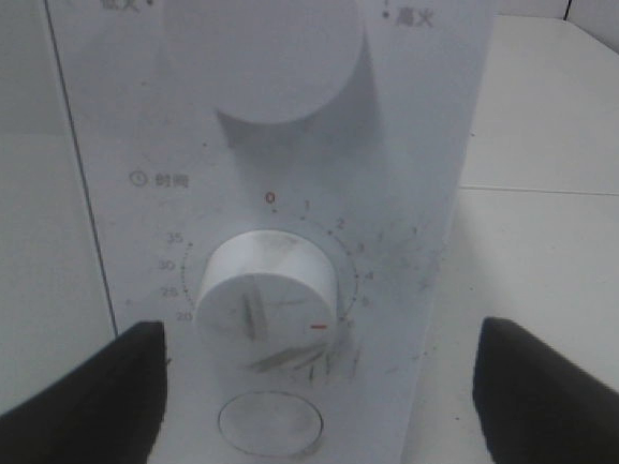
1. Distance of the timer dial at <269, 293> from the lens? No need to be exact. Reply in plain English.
The timer dial at <269, 293> appears at a camera distance of 13cm.
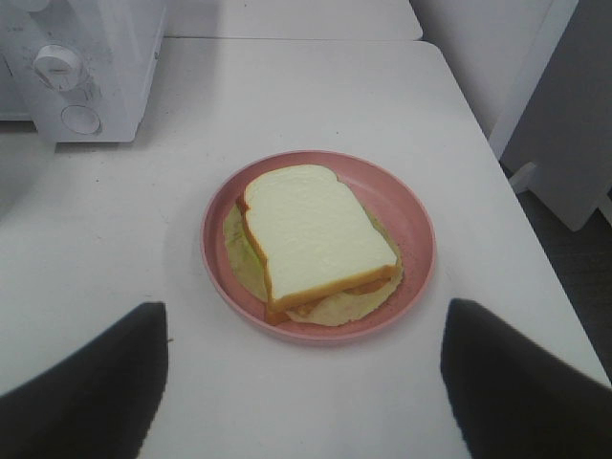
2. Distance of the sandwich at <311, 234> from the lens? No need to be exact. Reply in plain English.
The sandwich at <311, 234> appears at a camera distance of 39cm.
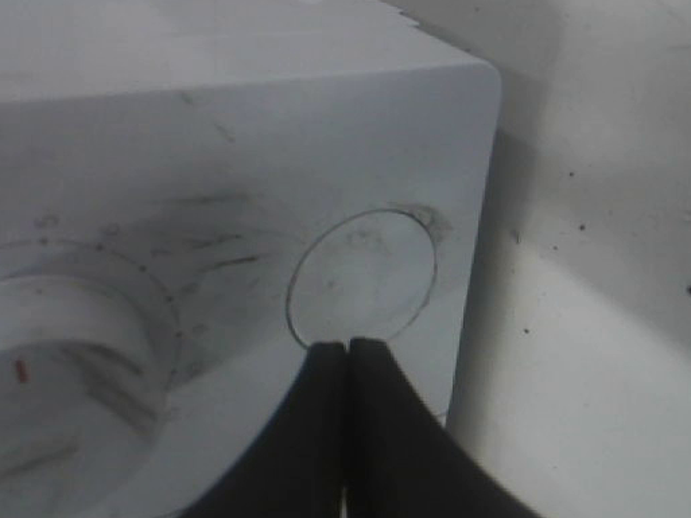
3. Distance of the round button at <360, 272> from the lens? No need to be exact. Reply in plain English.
The round button at <360, 272> appears at a camera distance of 14cm.
